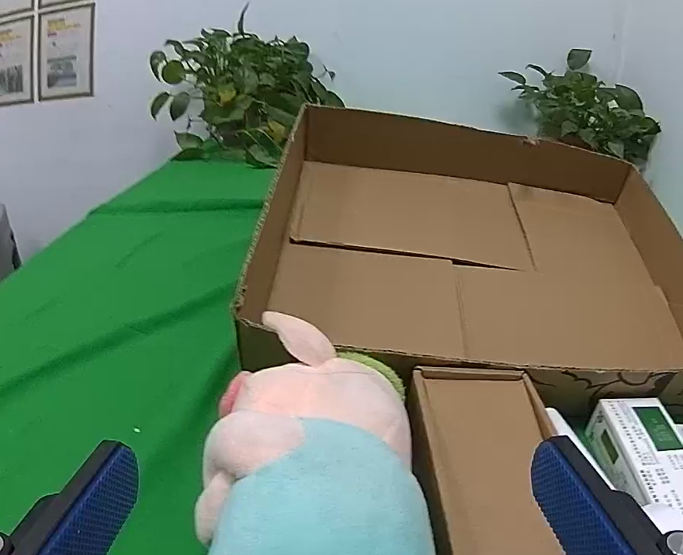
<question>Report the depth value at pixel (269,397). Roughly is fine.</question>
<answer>9in</answer>
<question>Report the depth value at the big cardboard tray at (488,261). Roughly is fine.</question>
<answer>19in</answer>
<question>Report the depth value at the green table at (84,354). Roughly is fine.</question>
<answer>15in</answer>
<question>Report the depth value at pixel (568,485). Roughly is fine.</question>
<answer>3in</answer>
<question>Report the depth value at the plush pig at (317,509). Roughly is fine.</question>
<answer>7in</answer>
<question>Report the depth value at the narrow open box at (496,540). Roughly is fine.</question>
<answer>8in</answer>
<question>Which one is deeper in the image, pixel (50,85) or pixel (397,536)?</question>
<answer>pixel (50,85)</answer>
